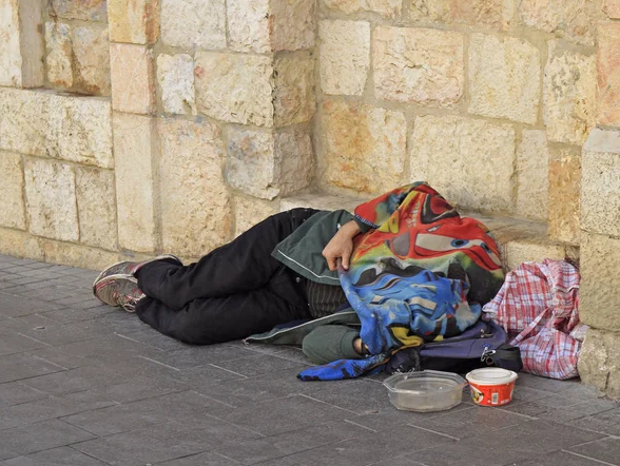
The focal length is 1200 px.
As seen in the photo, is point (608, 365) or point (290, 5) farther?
point (290, 5)

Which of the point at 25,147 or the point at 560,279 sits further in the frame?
the point at 25,147

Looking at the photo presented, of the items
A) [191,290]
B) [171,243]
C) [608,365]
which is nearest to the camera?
[608,365]

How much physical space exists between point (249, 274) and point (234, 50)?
1.25 metres

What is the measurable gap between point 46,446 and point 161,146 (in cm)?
256

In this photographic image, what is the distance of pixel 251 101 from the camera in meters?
5.87

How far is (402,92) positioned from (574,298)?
145cm

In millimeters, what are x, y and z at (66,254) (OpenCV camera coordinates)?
(-1406, 125, 6962)

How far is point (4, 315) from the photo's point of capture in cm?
580

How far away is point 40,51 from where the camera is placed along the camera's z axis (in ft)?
23.0

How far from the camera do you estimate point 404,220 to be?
5.12 metres

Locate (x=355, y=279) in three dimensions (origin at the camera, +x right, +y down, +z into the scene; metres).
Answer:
(0.19, 0.20, 5.03)

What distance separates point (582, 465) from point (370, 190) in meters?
2.41

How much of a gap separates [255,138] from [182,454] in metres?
2.30

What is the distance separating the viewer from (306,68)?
5.93 meters

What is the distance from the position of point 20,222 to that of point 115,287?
155cm

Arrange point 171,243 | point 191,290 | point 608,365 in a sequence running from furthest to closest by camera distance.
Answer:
point 171,243 → point 191,290 → point 608,365

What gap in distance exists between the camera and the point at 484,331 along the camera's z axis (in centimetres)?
473

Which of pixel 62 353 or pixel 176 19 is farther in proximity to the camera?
pixel 176 19

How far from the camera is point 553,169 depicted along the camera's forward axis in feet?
16.0

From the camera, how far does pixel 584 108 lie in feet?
15.5

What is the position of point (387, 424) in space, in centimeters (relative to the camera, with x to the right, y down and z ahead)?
(27, 67, 418)

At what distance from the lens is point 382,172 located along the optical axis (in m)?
5.83
